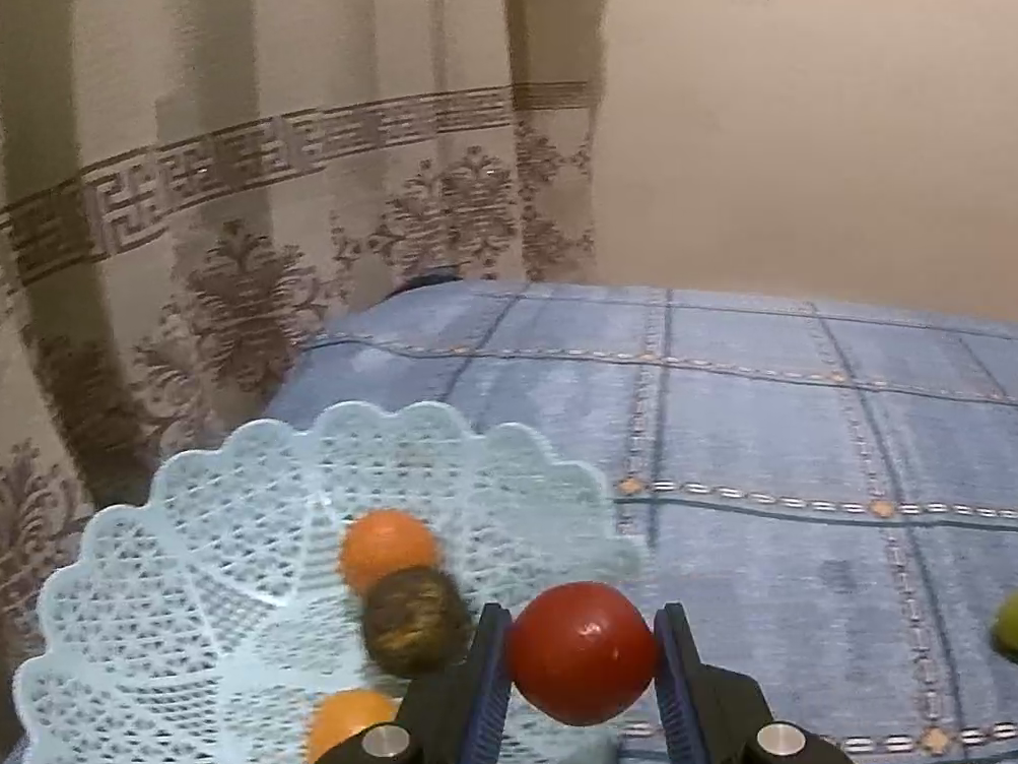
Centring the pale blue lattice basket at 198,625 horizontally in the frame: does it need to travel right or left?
right
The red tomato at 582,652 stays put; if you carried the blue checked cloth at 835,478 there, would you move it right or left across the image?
left
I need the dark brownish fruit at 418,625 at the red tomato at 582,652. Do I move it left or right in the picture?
right
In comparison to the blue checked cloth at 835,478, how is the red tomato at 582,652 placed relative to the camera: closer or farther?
closer
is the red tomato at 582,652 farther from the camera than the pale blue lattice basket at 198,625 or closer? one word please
closer
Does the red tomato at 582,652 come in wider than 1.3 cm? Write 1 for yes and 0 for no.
1
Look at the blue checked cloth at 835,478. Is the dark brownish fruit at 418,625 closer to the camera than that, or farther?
closer
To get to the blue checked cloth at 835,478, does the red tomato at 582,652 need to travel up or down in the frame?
up
